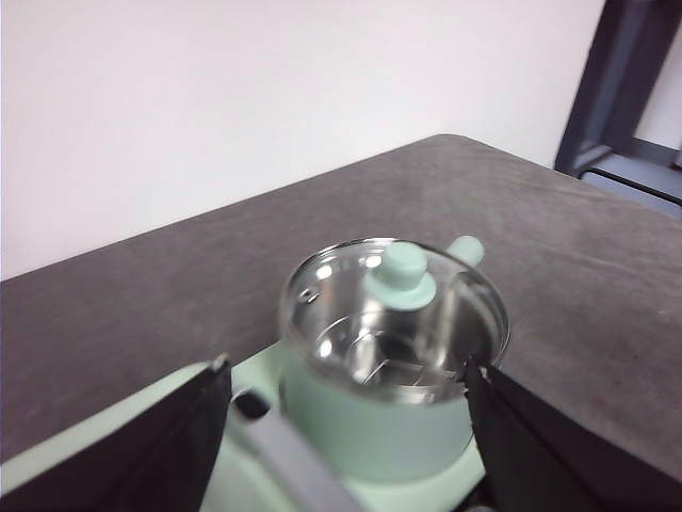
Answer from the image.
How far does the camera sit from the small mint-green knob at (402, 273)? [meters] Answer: ~0.312 m
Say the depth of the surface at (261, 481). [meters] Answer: ~0.284 m
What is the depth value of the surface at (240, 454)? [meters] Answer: ~0.297 m
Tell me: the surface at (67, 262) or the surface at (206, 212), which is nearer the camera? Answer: the surface at (67, 262)
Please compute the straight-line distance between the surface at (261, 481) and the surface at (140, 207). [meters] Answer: ~0.452 m
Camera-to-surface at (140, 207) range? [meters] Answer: ~0.628 m
